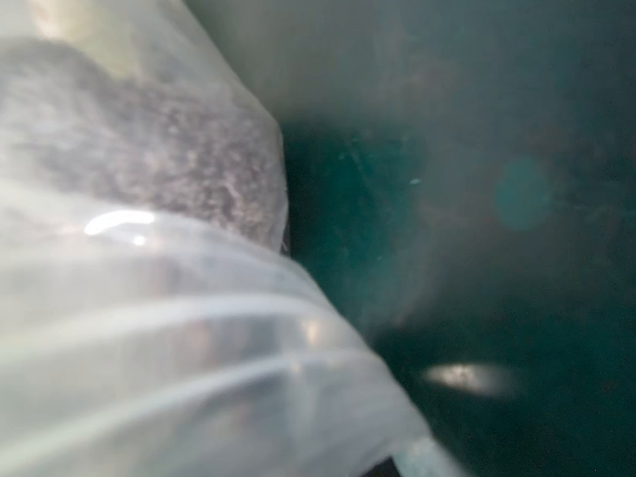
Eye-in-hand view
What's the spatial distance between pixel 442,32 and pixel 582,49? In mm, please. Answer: Close to 24 millimeters.
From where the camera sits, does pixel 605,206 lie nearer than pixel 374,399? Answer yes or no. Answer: Yes
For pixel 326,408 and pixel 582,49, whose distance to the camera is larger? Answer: Pixel 326,408 is farther.
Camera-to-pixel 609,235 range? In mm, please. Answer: Pixel 609,235 sits about 44 millimeters away.
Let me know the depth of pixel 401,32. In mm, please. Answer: Maybe 59 millimeters.
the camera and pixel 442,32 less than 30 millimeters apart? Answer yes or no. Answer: No
